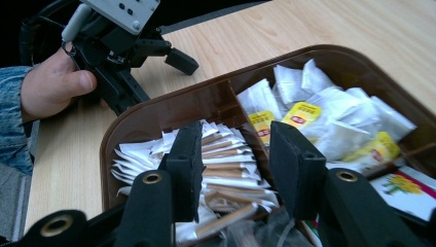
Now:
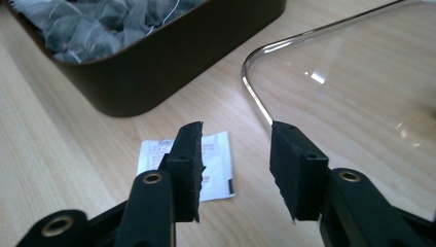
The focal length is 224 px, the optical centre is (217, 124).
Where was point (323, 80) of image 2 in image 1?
out of view
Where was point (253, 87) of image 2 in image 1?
out of view
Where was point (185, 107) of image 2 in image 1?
out of view
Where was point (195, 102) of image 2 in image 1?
out of view
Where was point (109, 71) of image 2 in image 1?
out of view
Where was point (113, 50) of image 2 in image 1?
out of view
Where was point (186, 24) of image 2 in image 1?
out of view
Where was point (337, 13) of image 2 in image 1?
out of view
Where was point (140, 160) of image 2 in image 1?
out of view
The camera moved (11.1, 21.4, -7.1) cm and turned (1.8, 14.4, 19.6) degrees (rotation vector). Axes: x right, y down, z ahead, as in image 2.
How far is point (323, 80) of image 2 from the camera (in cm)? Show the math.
Same point in image 1: out of view, so can't triangulate
Depth by eye ≈ 19.9 cm
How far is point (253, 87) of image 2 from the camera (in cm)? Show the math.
Same point in image 1: out of view, so can't triangulate
Depth by eye ≈ 20.2 cm
